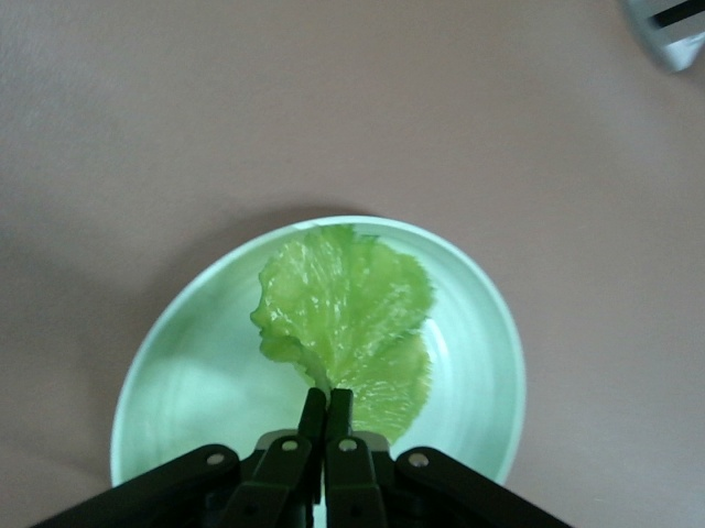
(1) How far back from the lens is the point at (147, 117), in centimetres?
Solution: 17.5 cm
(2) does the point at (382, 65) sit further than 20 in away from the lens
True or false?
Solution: False
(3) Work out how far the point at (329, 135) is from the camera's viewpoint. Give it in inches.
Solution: 8.0 in
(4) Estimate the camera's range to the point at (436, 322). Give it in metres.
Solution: 0.222 m
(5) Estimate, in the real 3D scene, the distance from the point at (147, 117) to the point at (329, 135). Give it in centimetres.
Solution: 7.9 cm
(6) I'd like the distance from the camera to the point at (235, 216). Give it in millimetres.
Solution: 192 mm
